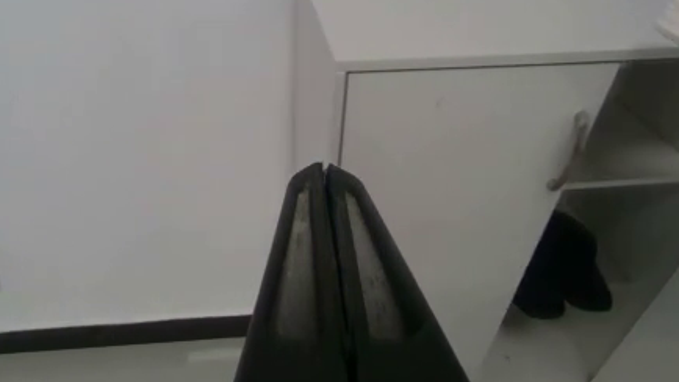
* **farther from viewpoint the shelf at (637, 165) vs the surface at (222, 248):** The surface at (222, 248)
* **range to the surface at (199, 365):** 1113 millimetres
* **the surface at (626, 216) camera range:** 929 millimetres
